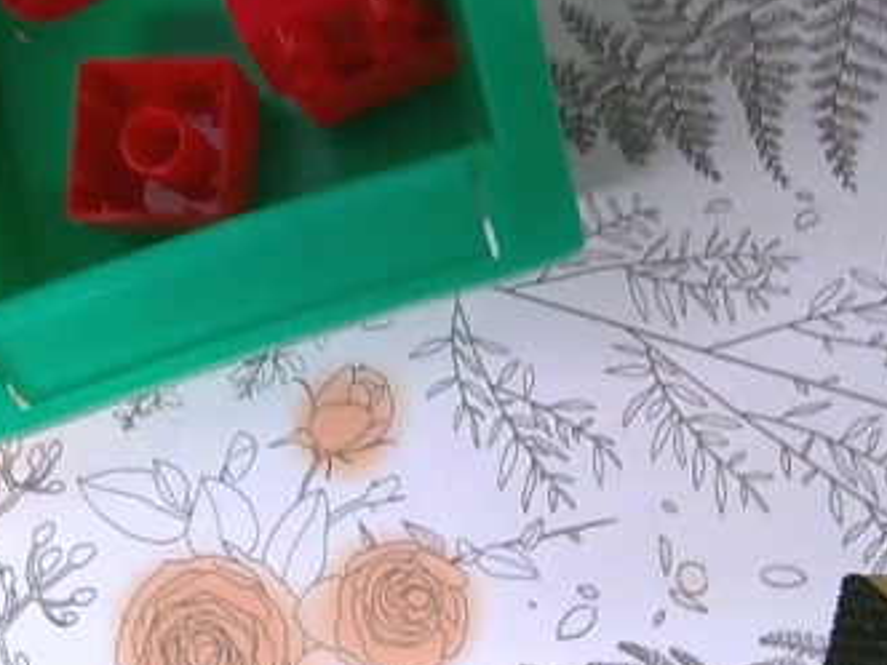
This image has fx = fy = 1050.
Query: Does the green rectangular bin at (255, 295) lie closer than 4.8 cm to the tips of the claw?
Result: No.
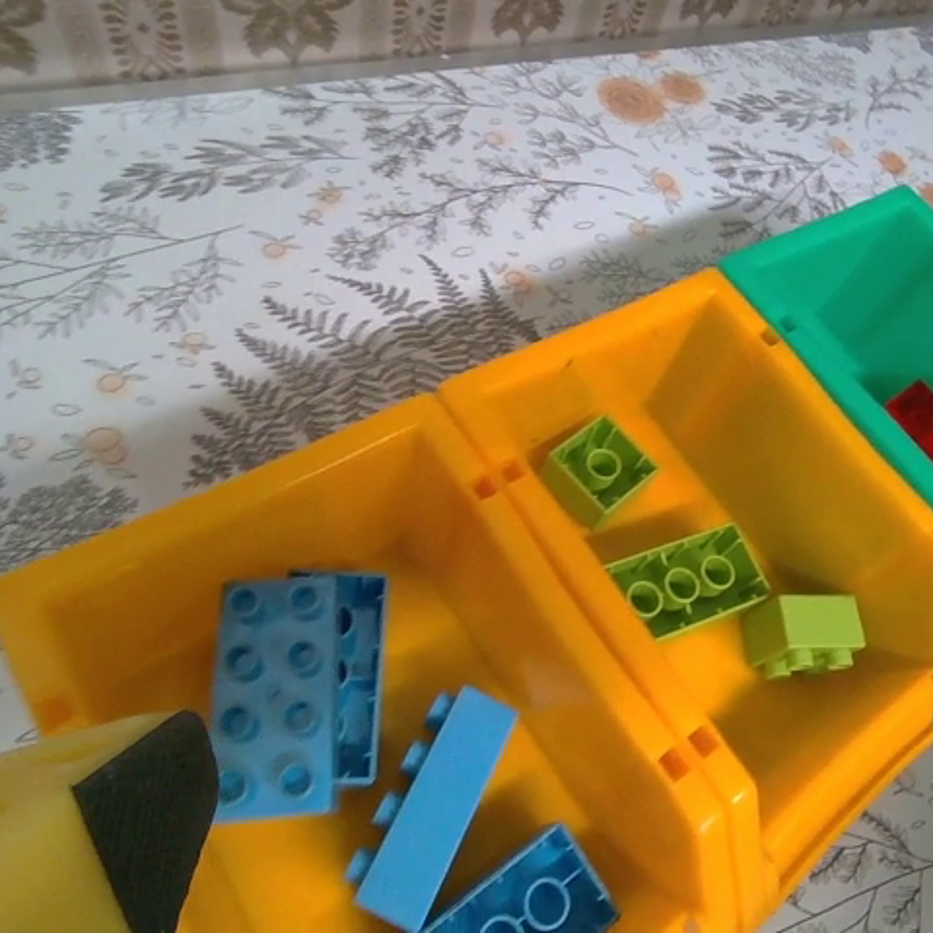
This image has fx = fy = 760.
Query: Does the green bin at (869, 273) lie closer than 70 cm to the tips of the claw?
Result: Yes.
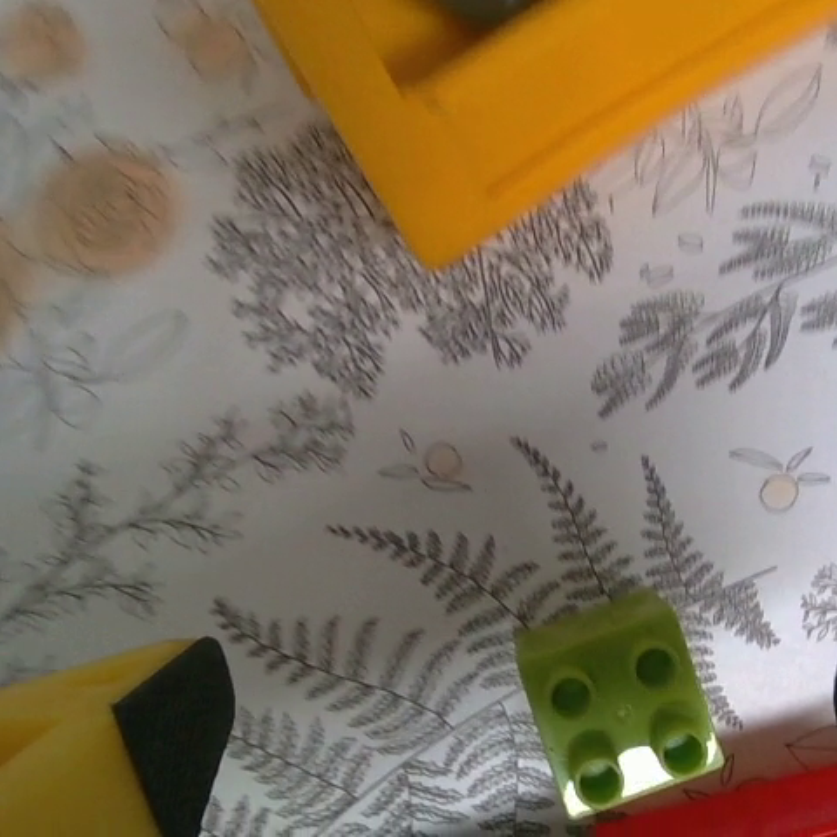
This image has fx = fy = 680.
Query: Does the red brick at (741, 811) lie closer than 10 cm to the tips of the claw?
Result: Yes.
